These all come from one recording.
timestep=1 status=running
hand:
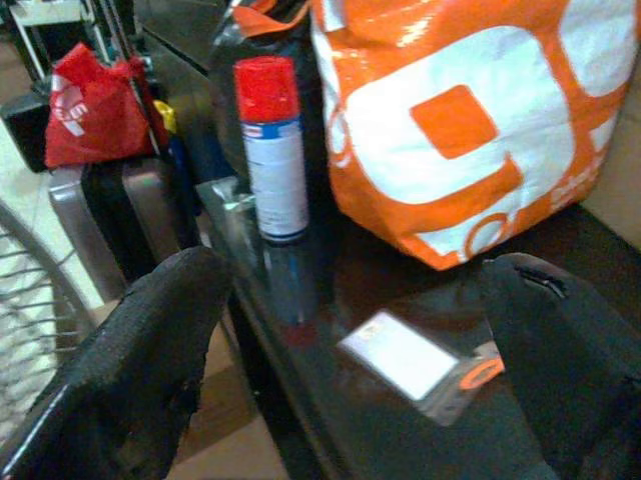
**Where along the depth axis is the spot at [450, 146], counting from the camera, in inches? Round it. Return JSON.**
{"result_in": 14}

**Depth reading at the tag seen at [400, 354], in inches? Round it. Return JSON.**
{"result_in": 13}

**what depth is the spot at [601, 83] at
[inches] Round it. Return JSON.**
{"result_in": 15}

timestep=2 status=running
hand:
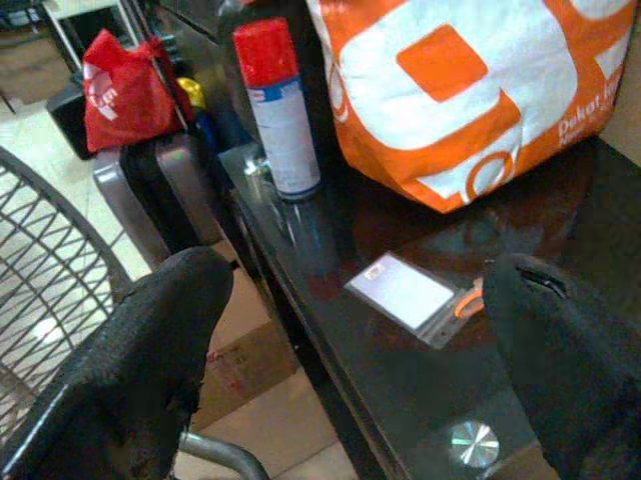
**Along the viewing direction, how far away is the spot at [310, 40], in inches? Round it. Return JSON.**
{"result_in": 18}

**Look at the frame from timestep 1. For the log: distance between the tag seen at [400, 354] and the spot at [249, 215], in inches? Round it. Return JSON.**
{"result_in": 11}

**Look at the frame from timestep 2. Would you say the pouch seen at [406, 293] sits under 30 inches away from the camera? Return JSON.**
{"result": true}

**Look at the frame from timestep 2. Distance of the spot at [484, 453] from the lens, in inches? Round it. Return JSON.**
{"result_in": 10}

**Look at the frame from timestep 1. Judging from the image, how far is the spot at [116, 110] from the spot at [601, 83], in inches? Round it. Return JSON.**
{"result_in": 34}

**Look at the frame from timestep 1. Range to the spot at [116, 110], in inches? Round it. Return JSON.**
{"result_in": 34}

